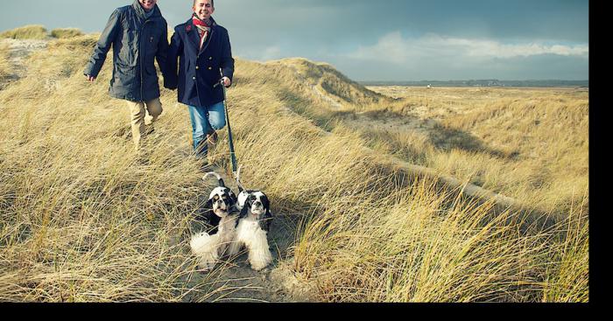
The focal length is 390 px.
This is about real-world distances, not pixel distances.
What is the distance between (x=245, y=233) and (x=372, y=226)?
98 centimetres

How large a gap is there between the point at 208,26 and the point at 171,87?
2.38ft

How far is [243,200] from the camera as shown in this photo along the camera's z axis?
8.71ft

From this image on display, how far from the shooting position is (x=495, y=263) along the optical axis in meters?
2.79

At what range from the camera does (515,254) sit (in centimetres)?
289

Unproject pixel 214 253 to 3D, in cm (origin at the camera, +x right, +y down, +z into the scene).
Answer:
(-62, 62, 259)

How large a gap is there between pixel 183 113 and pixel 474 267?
4.76 m

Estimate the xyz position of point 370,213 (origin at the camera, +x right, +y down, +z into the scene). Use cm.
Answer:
(55, 45, 328)

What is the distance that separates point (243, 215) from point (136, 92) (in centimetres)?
188

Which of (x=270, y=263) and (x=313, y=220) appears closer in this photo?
(x=270, y=263)

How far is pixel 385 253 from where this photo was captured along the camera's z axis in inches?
109

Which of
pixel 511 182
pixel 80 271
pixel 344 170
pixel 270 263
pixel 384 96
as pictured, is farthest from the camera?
pixel 384 96

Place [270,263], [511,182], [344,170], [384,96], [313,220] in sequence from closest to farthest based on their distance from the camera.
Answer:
[270,263] < [313,220] < [344,170] < [511,182] < [384,96]

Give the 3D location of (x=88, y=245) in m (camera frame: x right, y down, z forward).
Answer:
(-1.44, 0.56, 2.55)

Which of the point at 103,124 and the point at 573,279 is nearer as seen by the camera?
the point at 573,279

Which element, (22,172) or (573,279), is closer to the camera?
(573,279)

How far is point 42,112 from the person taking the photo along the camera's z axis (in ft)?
14.9

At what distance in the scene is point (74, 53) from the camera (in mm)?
10930

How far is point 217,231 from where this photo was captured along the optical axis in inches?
105

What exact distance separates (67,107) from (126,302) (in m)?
3.97

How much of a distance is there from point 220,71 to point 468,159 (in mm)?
4916

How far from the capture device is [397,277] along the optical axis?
262 cm

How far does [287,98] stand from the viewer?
35.8 feet
